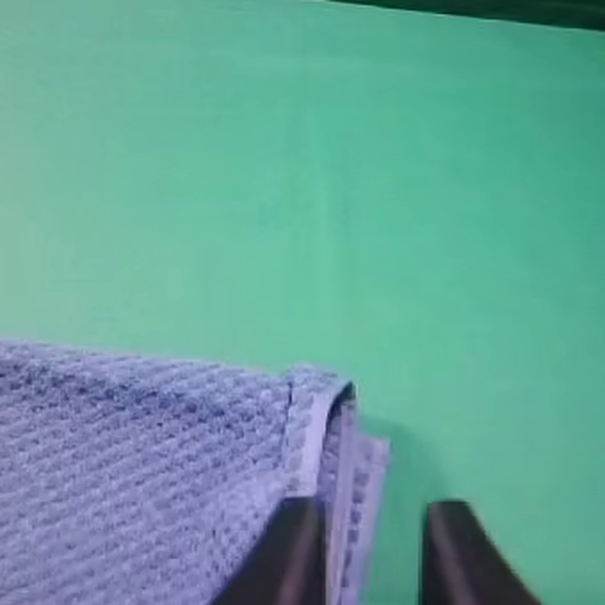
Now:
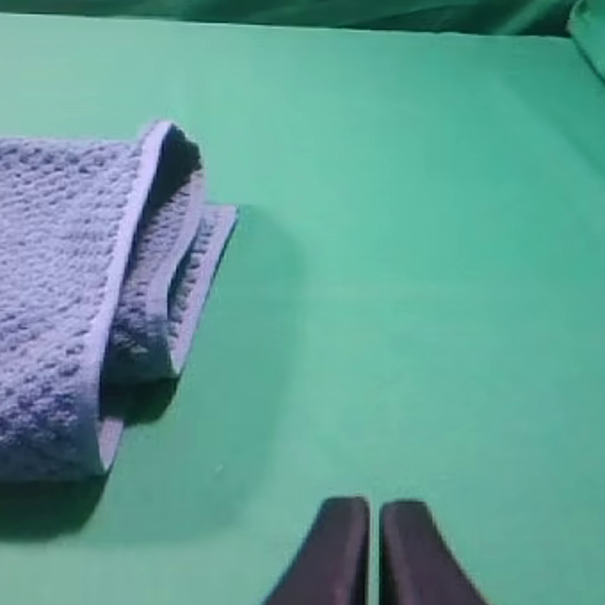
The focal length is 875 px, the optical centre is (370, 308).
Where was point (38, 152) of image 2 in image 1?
[179, 397]
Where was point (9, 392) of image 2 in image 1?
out of view
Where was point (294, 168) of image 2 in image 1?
[454, 349]
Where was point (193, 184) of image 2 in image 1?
[343, 417]
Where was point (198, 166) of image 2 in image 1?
[351, 392]
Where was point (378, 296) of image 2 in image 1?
out of view
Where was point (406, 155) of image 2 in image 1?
[584, 325]
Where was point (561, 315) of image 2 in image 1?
out of view
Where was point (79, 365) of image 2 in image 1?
out of view
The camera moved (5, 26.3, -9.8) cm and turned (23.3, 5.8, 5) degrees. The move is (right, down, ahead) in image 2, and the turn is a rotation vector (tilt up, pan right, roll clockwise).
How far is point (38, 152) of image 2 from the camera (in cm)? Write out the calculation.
In image 1: (179, 397)
Lens distortion: small
With the camera's turn undone = (179, 397) rotated by (-23.3, -5.8, -5) degrees = (75, 830)
Shift in y = 830 - 152 = 678 px
Pixels from centre = 830 - 308 = 522 px
Depth = (focal length * move down - pixels from centre * move ahead) / shift = (875 * 26.3 - 522 * (-9.8)) / 678 = (23012.5 - (-5115.6)) / 678 = 28128.1 / 678 = 41.5 cm
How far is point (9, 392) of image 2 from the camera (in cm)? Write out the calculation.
In image 1: out of view, so can't triangulate
Estimated depth: about 28.1 cm
